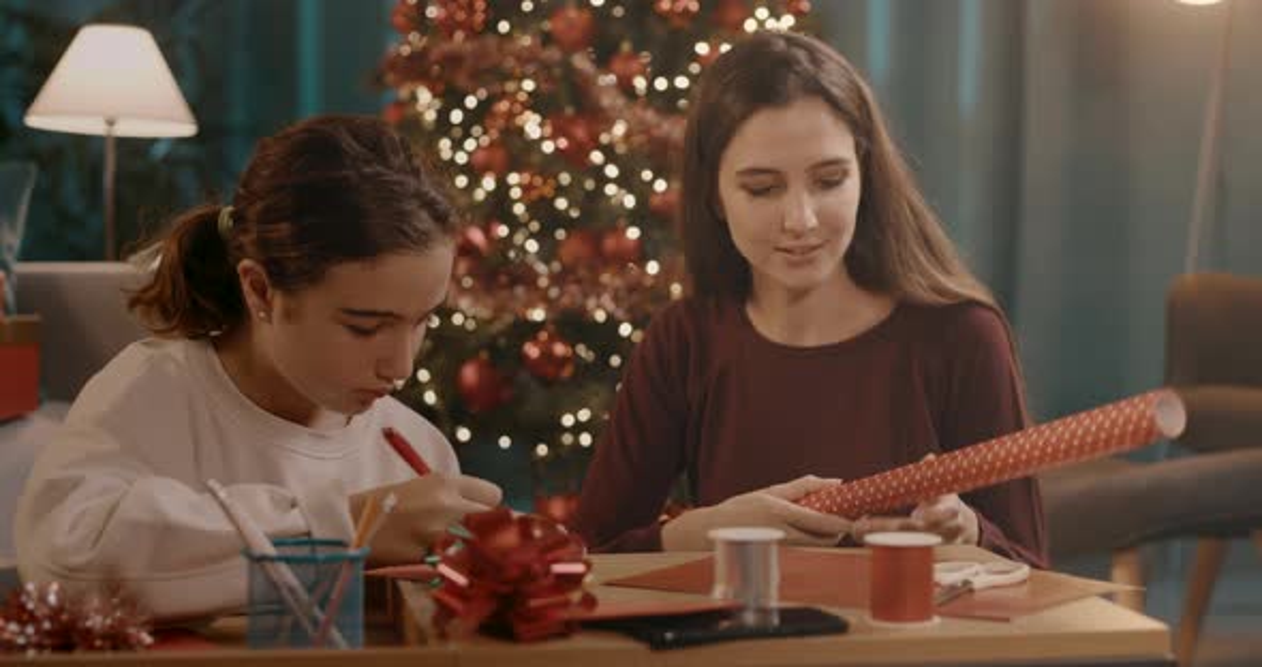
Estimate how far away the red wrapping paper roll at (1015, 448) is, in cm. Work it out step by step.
Edges: (804, 506), (1184, 406)
True span ≈ 29.3 cm
Span in the image = √((1184 - 804)² + (506 - 406)²) = 393 px
Focal length ≈ 1700 px
Depth = focal length × true span / span in the image = 1700 × 29.3 / 393 = 126.7 cm
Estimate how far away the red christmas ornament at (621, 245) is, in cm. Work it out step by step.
Edges: (600, 245), (641, 245)
True span ≈ 9.8 cm
Span in the image = 641 - 600 = 41 px
Depth = focal length × true span / span in the image = 1700 × 9.8 / 41 = 406.3 cm
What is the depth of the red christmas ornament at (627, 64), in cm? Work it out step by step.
Edges: (642, 52), (623, 86)
True span ≈ 9.4 cm
Span in the image = √((642 - 623)² + (86 - 52)²) = 39 px
Depth = focal length × true span / span in the image = 1700 × 9.4 / 39 = 409.7 cm
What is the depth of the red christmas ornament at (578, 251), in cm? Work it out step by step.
Edges: (557, 250), (599, 250)
True span ≈ 9.9 cm
Span in the image = 599 - 557 = 42 px
Depth = focal length × true span / span in the image = 1700 × 9.9 / 42 = 400.7 cm
